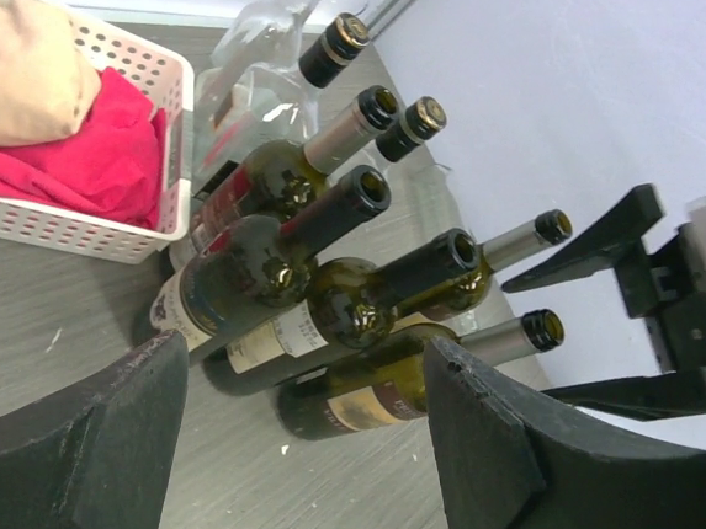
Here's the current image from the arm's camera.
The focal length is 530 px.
<question>closer to camera: point column 513, row 48 or point column 12, row 167?</question>
<answer>Point column 12, row 167.</answer>
<question>please estimate depth for point column 569, row 139
I need it in mm. Roughly is fine. Don't use digits.</question>
<answer>Eight hundred thirteen millimetres.</answer>
<question>Give me the direct distance from point column 569, row 139 to point column 211, row 500. I need it in mm. Roughly is fine. Don't use digits.</question>
<answer>Six hundred ninety millimetres.</answer>
